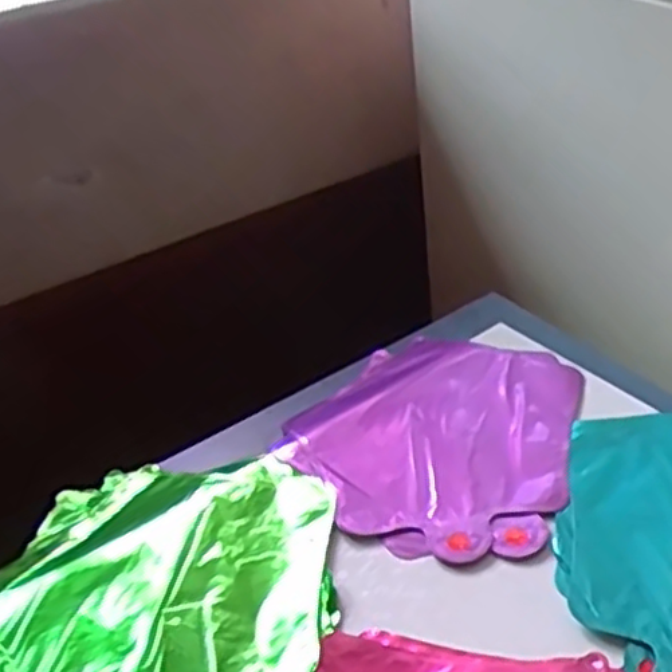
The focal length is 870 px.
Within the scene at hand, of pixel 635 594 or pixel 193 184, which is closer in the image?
pixel 635 594

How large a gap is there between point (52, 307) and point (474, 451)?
505 mm

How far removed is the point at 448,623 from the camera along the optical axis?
527 millimetres

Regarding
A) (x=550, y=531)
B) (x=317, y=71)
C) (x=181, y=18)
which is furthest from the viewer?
(x=317, y=71)

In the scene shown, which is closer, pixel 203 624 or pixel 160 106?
pixel 203 624

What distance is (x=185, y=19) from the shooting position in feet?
3.152

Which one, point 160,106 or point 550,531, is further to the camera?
point 160,106

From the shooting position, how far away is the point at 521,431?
2.151 feet

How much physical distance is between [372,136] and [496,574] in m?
0.889

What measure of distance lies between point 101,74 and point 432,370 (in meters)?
0.487

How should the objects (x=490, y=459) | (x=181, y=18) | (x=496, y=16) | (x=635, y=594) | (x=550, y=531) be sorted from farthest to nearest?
(x=496, y=16) → (x=181, y=18) → (x=490, y=459) → (x=550, y=531) → (x=635, y=594)

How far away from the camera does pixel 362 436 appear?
0.684 m

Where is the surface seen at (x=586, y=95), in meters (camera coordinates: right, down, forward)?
(0.330, -0.315, 1.138)

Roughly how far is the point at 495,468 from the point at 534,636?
0.498 feet

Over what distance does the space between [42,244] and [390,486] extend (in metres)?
0.735

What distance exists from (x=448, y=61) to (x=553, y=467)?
0.617 m

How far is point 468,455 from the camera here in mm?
644

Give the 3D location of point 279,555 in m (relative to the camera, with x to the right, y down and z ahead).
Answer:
(-0.037, 0.147, 0.576)

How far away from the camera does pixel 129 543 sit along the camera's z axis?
2.083 feet

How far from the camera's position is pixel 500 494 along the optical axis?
607mm

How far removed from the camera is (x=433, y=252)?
1.149m

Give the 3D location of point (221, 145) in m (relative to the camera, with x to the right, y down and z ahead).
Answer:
(-0.152, -0.255, 1.199)

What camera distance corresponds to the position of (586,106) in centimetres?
114.5
